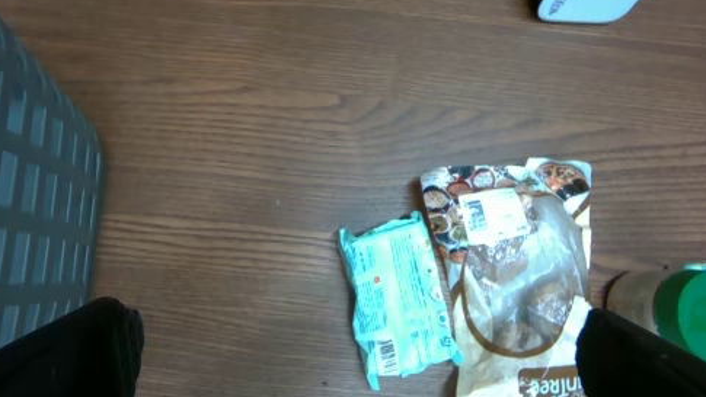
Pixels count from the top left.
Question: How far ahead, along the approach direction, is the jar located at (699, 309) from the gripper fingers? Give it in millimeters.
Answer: About 171 mm.

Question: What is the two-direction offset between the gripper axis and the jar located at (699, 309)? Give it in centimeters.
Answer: Right: 23.5 cm, down: 15.9 cm.

